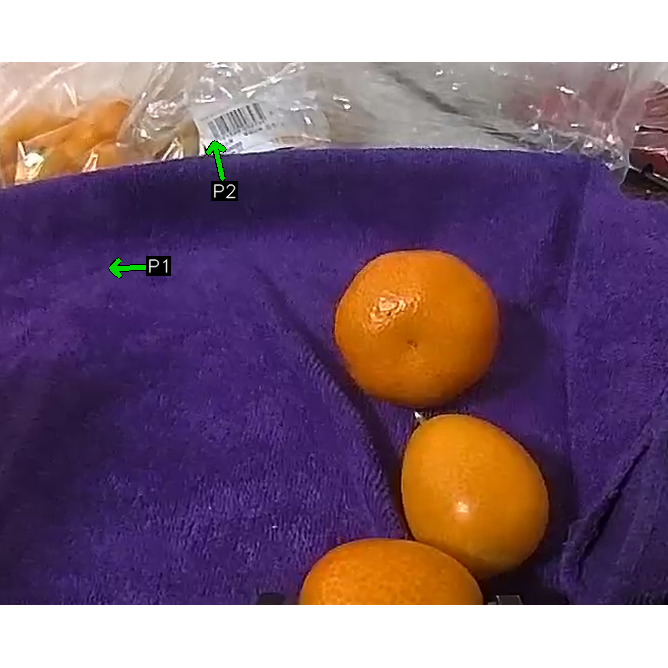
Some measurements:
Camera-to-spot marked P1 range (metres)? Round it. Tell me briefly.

0.24 m from the camera.

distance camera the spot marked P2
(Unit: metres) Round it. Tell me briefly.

0.26 m.

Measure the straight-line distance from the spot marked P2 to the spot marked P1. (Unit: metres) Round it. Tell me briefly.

roughly 0.07 m

